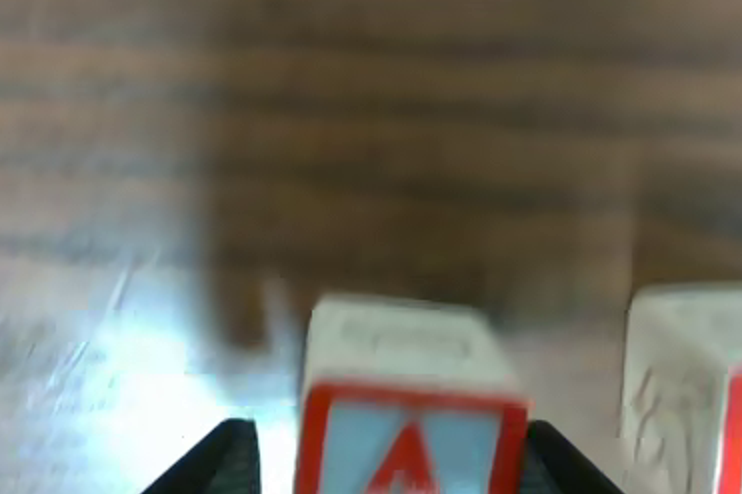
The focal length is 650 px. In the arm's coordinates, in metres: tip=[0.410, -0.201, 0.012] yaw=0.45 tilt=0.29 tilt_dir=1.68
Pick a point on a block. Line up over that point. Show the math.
Block: pixel (409, 461)
Where the gripper would land: (374, 452)
Gap right in the picture ~ 0.004 m
Gap up in the picture ~ 0.005 m
Picture right, in the arm's axes = (cos(yaw), sin(yaw)) = (cos(0.45), sin(0.45)) = (0.900, 0.435)
Picture up, in the arm's axes = (-sin(yaw), cos(yaw)) = (-0.435, 0.900)
Move = gap right * picture right + gap up * picture up = 0.004 * (0.900, 0.435) + 0.005 * (-0.435, 0.900) = (0.001, 0.006) m
Target = tip + move = (0.410, -0.201) + (0.001, 0.006) = (0.411, -0.195) m
Distance to move = sqrt(0.001**2 + 0.006**2) = 0.006 m
Lined up before the move (within 0.02 m)? 0.006 < 0.02, so yes
